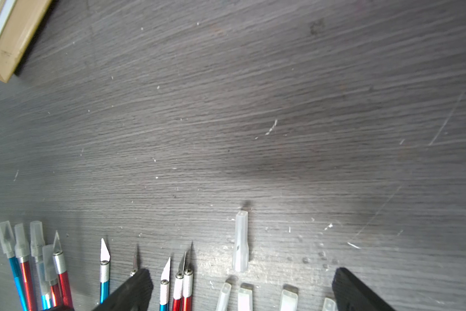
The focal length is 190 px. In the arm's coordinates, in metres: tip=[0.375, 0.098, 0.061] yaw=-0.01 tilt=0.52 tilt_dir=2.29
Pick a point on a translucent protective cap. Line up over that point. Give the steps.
Translucent protective cap: pixel (241, 251)
Where the gripper would land: (271, 237)
Offset right in the picture ≈ -0.021 m
Offset up in the picture ≈ -0.009 m
Picture right, in the arm's axes = (cos(yaw), sin(yaw)) = (cos(-0.01), sin(-0.01)) = (1.000, -0.010)
Picture up, in the arm's axes = (-sin(yaw), cos(yaw)) = (0.010, 1.000)
Move = offset right × picture right + offset up × picture up = -0.021 × (1.000, -0.010) + (-0.009) × (0.010, 1.000) = (-0.021, -0.009) m
Goal = tip + move = (0.375, 0.098) + (-0.021, -0.009) = (0.354, 0.089) m
Length of the move = √((-0.021)² + (-0.009)²) = 0.023 m
Already lined up (within 0.02 m)? 0.023 ≥ 0.02, so no
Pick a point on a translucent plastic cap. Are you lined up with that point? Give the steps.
Translucent plastic cap: pixel (51, 276)
Where the gripper would land: (271, 237)
Offset right in the picture ≈ -0.270 m
Offset up in the picture ≈ -0.083 m
Picture right, in the arm's axes = (cos(yaw), sin(yaw)) = (cos(-0.01), sin(-0.01)) = (1.000, -0.010)
Picture up, in the arm's axes = (-sin(yaw), cos(yaw)) = (0.010, 1.000)
Move = offset right × picture right + offset up × picture up = -0.270 × (1.000, -0.010) + (-0.083) × (0.010, 1.000) = (-0.271, -0.080) m
Goal = tip + move = (0.375, 0.098) + (-0.271, -0.080) = (0.104, 0.018) m
Length of the move = √((-0.271)² + (-0.080)²) = 0.283 m
Lined up (within 0.02 m)? 0.283 ≥ 0.02, so no
